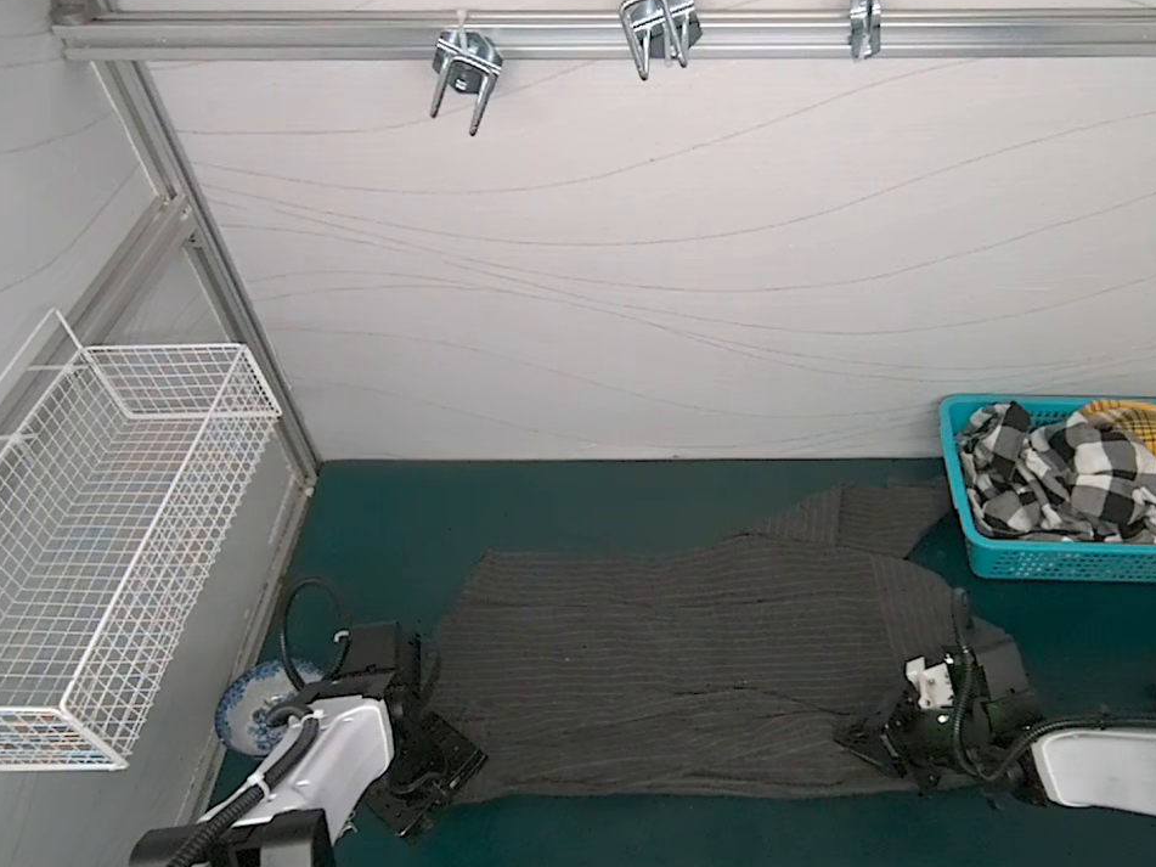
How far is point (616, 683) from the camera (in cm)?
101.0
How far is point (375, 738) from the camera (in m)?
0.63
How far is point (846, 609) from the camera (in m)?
1.07
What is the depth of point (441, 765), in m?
0.81
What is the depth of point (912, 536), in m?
1.15
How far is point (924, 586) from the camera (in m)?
1.09
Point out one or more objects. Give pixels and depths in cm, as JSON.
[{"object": "teal plastic basket", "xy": [1002, 556], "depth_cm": 105.7}]
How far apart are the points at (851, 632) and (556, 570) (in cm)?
37.1
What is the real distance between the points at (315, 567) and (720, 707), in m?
0.55
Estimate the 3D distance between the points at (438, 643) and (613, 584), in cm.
22.0
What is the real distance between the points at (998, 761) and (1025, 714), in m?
0.06
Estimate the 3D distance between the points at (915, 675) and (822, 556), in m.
0.23
